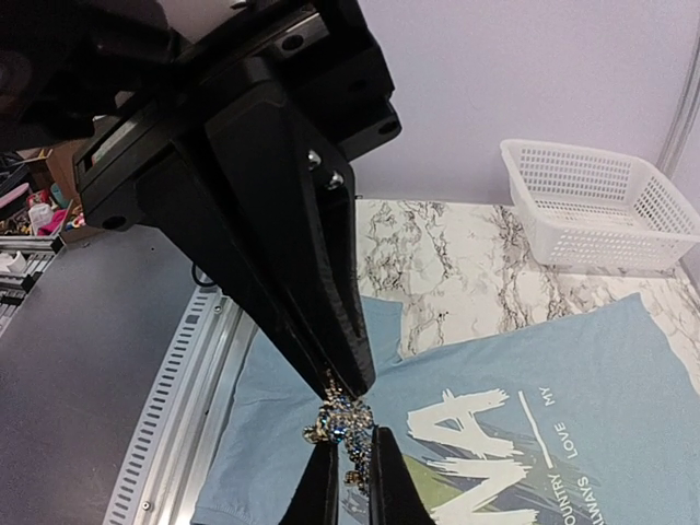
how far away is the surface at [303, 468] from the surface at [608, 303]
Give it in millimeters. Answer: 471 mm
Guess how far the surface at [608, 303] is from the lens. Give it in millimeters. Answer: 456 mm
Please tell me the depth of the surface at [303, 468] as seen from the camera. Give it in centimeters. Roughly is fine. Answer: 34 cm
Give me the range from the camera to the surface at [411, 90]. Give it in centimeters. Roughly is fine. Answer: 59 cm
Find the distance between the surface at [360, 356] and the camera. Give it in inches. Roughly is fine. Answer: 4 in
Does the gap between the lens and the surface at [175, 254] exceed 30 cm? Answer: yes
